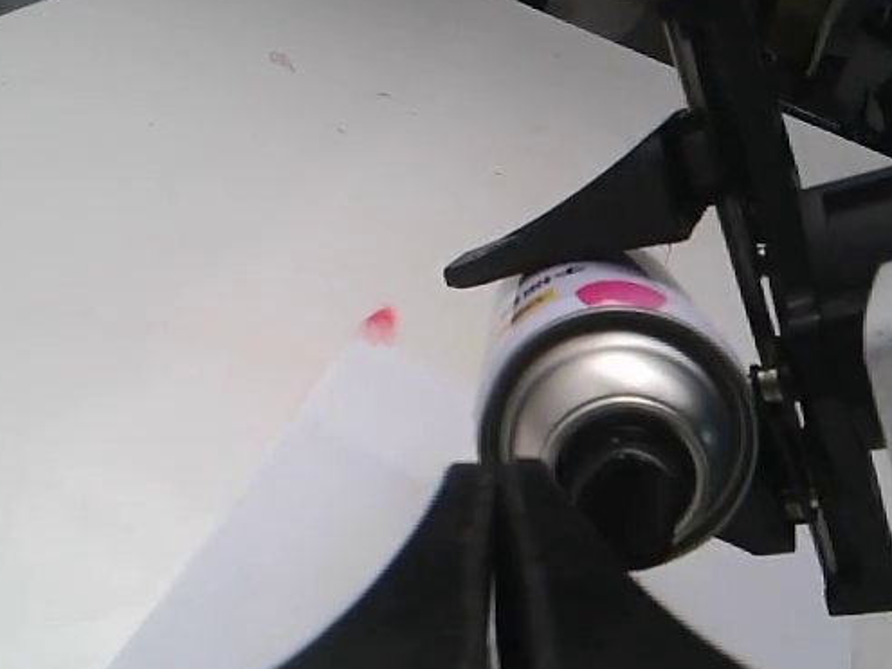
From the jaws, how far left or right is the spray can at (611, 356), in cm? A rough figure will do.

right 2

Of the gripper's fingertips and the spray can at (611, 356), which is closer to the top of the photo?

the spray can at (611, 356)

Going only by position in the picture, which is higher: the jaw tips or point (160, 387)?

point (160, 387)

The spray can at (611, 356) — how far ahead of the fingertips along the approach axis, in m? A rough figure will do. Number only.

0.04

